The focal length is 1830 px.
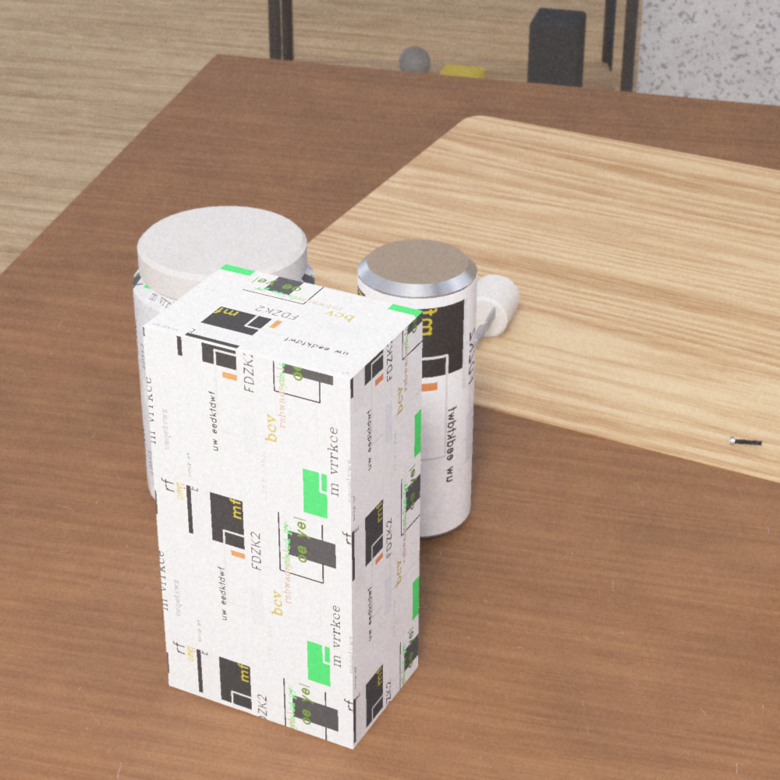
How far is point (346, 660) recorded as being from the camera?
0.71 metres

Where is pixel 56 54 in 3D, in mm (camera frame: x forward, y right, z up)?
(3398, -620, 625)

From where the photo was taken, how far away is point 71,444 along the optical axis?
0.93 meters

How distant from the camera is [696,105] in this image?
1.33m

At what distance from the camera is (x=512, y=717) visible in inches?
29.33

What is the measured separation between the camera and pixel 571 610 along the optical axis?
808mm

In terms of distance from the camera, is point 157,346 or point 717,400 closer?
point 157,346

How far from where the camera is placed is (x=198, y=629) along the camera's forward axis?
29.00 inches

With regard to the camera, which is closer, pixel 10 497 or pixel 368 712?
pixel 368 712

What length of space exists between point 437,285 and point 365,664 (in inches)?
6.71

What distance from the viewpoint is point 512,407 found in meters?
0.96

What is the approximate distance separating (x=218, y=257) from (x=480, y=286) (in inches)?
9.78

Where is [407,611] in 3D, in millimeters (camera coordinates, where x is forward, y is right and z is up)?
(746, 7, -91)

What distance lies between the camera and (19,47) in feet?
11.25

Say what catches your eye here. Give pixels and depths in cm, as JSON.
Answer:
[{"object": "box", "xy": [288, 498], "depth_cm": 68.1}]

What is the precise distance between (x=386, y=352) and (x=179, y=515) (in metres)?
0.11

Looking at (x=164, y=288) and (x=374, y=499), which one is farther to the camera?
(x=164, y=288)
